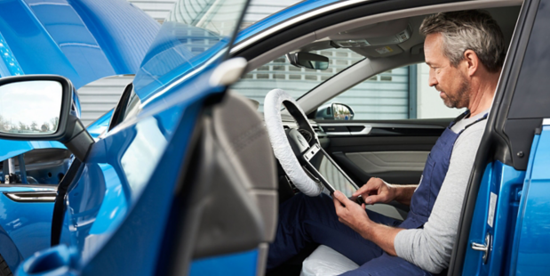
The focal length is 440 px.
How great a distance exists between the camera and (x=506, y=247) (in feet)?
3.28

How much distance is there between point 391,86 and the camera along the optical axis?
5.54m

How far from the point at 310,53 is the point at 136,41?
32.7 inches

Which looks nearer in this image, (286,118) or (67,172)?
(67,172)

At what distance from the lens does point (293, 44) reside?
1263 millimetres

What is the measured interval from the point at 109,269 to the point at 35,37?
149cm

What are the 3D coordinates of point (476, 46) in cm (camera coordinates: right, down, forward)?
(64, -29, 137)

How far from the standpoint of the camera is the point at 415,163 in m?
2.64

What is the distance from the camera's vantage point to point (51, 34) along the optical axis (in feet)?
5.88

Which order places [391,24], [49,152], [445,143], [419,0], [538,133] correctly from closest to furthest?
[538,133], [419,0], [445,143], [391,24], [49,152]

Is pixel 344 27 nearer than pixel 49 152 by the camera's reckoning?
Yes

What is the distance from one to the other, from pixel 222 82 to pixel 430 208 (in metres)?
1.16

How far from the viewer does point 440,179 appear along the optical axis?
1.37 m

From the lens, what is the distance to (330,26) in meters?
1.24

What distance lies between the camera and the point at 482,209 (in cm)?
108

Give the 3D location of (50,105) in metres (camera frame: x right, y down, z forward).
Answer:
(-0.55, -0.08, 1.10)

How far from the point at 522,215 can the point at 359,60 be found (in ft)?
5.43

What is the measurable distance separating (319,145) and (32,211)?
1.09 metres

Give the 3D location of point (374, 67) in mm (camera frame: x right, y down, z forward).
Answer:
(549, -389, 2425)

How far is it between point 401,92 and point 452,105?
14.1 ft

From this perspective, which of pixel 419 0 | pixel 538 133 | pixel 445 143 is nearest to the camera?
pixel 538 133

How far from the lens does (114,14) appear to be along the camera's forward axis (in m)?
2.05
